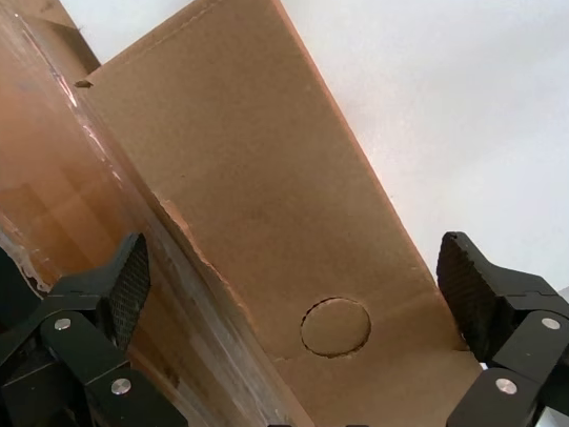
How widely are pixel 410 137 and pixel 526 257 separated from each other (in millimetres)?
162

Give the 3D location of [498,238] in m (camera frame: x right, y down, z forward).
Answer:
(0.186, 0.022, 0.412)

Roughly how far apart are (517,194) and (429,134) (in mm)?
99

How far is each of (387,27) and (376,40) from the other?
0.01m

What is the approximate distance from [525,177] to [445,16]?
0.493 ft

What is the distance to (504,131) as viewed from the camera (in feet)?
1.25

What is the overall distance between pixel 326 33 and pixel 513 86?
0.15 meters

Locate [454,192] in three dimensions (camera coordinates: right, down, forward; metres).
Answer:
(0.142, -0.017, 0.393)

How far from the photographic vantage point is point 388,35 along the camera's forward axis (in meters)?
0.35

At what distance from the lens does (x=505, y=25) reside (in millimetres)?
356

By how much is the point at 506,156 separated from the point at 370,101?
0.13m

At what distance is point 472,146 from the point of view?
1.250 feet

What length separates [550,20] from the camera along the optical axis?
1.175ft

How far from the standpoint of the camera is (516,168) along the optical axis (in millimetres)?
393

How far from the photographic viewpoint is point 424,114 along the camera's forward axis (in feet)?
1.21

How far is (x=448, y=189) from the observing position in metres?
0.39

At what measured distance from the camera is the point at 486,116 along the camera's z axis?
374 millimetres

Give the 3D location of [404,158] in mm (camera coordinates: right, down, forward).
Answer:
(96, -44, 376)
